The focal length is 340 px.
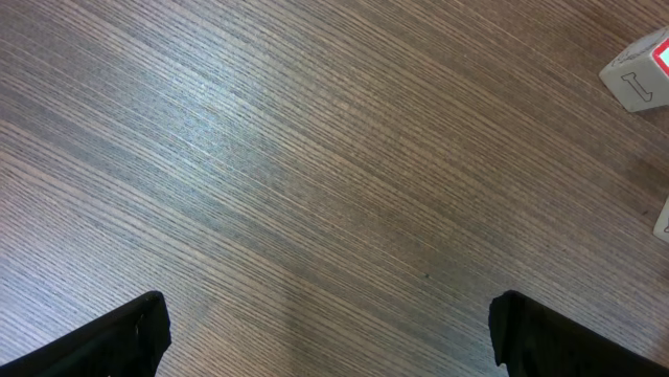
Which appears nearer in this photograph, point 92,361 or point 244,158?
point 92,361

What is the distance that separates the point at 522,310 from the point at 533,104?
0.503 feet

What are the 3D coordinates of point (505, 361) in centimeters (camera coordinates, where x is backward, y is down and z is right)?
(-9.2, 4.7, 4.6)

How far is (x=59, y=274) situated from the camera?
184 mm

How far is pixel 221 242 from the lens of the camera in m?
0.19

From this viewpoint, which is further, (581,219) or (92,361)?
(581,219)

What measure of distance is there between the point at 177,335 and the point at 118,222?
0.07 m

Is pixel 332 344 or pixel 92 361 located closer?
pixel 92 361

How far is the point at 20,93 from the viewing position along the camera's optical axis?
18.4cm

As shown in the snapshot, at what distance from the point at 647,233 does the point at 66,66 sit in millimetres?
346

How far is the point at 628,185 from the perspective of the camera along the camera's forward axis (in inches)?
7.80

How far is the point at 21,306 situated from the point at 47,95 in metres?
0.12

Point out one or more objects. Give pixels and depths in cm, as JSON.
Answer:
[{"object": "white cube", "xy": [638, 72], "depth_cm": 17.3}]

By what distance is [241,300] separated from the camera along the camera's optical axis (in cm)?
18.9

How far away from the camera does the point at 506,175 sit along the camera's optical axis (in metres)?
0.20

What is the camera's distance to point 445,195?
194 mm

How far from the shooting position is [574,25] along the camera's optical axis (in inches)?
7.73

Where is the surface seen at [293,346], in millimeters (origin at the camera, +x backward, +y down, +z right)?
(-190, 88, -24)
